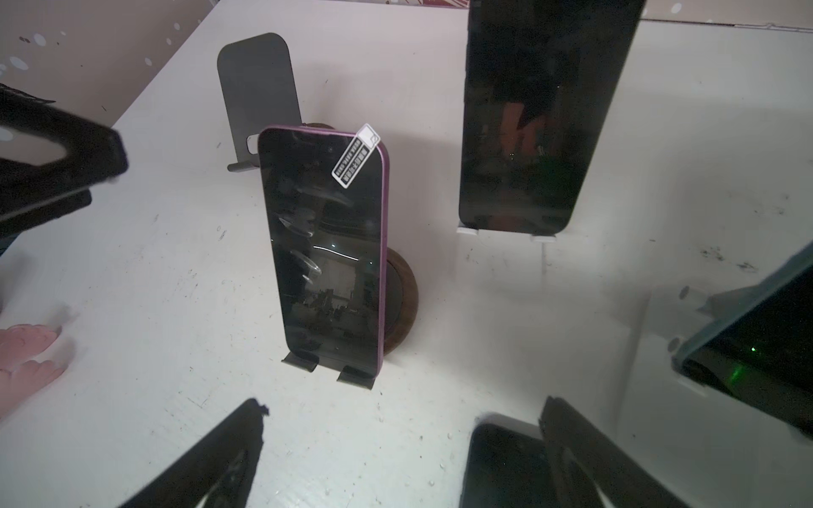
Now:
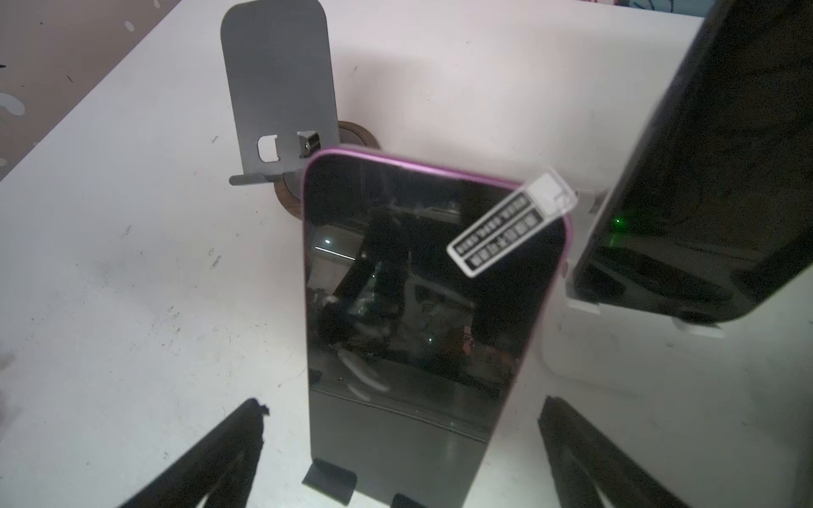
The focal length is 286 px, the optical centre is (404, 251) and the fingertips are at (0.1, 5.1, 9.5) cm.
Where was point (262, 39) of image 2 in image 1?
[245, 66]
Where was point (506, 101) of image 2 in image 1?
[440, 98]
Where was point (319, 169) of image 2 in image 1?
[265, 140]
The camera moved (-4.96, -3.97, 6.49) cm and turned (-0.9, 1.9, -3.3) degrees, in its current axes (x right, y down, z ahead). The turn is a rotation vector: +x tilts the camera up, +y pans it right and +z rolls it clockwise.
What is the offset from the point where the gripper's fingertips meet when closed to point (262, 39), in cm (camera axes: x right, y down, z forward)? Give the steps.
Same point in image 1: (245, 66)
Lens distortion: small, but non-square pixels can throw off triangulation
Depth by eye ~ 17.1 cm
Right of the camera ~ -8.5 cm
Down from the camera ~ -11.9 cm
From the fingertips = (right, down, depth) - fingertips = (-8.5, -11.9, 17.1) - (0.1, 5.1, 9.5) = (-8.6, -17.0, 7.6) cm
Is that point where the fingertips would close? no
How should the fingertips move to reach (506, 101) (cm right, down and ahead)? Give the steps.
Same point in image 1: (440, 98)
Lens distortion: small
Corrected for the turn = (440, 98) rotated by (0.9, -1.9, 3.3) degrees = (440, 95)
Parallax in x = 440 - 506 = -66 px
Pixels from centre = 440 - 404 = 36 px
Depth = (focal length * move right - pixels from centre * move ahead) / parallax = (286 * (-4.96) - 36 * 6.49) / (-66) = (-1418.56 - 233.64) / (-66) = -1652.2 / (-66) = 25.0 cm
Right of the camera ~ 9.0 cm
Down from the camera ~ -12.2 cm
From the fingertips = (right, down, depth) - fingertips = (9.0, -12.2, 25.0) - (0.1, 5.1, 9.5) = (8.9, -17.3, 15.5) cm
Is that point where the fingertips would close? no
